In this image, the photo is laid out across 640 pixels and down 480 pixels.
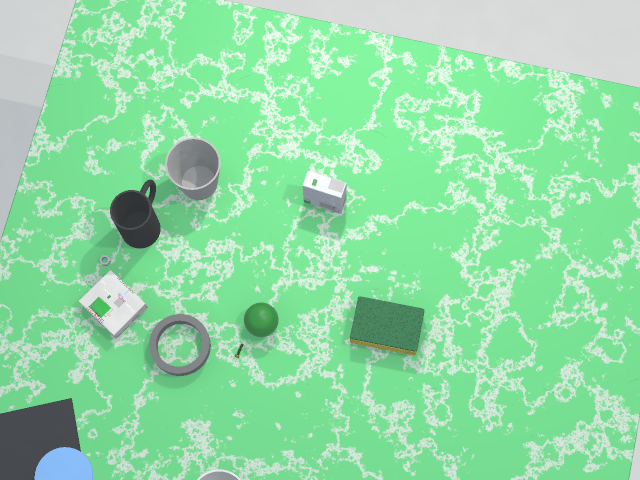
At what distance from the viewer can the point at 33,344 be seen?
7.225 feet

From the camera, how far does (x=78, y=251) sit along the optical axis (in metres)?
2.244

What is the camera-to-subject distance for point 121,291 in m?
2.195

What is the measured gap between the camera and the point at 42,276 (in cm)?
223.4

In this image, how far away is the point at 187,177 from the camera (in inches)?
89.49

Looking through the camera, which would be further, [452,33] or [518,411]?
[452,33]

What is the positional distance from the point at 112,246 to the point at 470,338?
61.6 cm

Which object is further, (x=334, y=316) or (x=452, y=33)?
(x=452, y=33)

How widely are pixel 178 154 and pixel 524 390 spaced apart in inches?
27.00

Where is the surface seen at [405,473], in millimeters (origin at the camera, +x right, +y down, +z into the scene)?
(136, 373, 2136)

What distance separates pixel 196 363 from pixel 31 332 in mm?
283

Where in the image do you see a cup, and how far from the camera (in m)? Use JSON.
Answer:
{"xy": [194, 167], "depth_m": 2.278}

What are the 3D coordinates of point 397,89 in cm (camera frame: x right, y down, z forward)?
(13.4, -26.0, 231.5)

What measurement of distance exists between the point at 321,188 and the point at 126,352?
0.418m

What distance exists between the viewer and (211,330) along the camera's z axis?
2.204m

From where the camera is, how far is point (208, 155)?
2.230 meters

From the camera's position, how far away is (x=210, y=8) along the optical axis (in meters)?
2.362

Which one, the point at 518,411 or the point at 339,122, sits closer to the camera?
the point at 518,411
